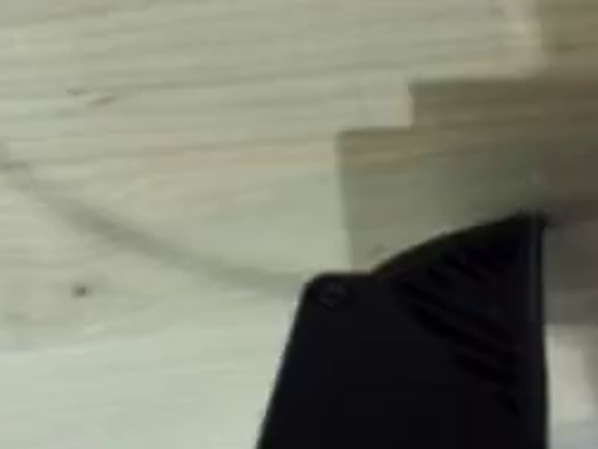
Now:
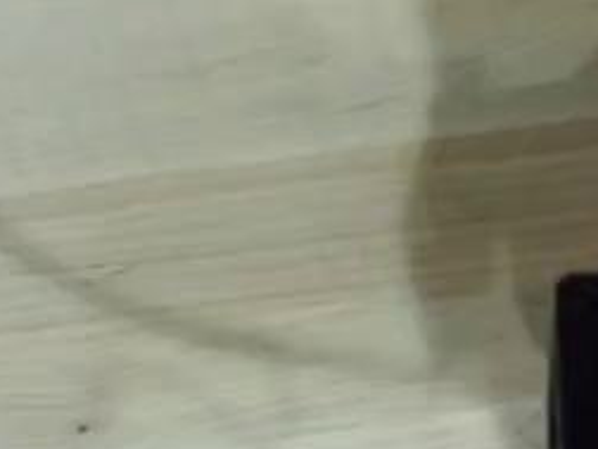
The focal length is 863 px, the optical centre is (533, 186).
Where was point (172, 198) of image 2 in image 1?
[158, 6]
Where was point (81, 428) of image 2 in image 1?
[79, 291]
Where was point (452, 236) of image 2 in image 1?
[521, 70]
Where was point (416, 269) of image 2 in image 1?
[474, 113]
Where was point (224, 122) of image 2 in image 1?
out of view
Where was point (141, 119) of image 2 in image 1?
out of view
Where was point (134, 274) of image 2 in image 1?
[120, 105]
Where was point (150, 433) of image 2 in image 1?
[157, 301]
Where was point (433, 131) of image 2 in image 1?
out of view
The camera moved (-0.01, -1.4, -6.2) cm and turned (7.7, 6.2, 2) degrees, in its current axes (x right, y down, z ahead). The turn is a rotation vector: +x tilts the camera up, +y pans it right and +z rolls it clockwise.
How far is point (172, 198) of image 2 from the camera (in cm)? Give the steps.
Same point in image 1: (158, 6)
Lens distortion: small
With the camera's turn undone = (158, 6) rotated by (-7.7, -6.2, -2) degrees = (45, 133)
Disparity in x = 45 - 172 = -127 px
Pixels from centre = 45 - 533 = -488 px
Depth = (focal length * move right - pixels from centre * move ahead) / disparity = (863 * (-0.01) - (-488) * (-6.2)) / (-127) = (-8.63 - 3025.6) / (-127) = -3034.23 / (-127) = 23.9 cm
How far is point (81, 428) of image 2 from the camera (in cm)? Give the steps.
Same point in image 1: (79, 291)
Lens distortion: small
With the camera's turn undone = (79, 291) rotated by (-7.7, -6.2, -2) degrees = (-57, 442)
Disparity in x = -57 - 81 = -138 px
Pixels from centre = -57 - 533 = -590 px
Depth = (focal length * move right - pixels from centre * move ahead) / disparity = (863 * (-0.01) - (-590) * (-6.2)) / (-138) = (-8.63 - 3658) / (-138) = -3666.63 / (-138) = 26.6 cm
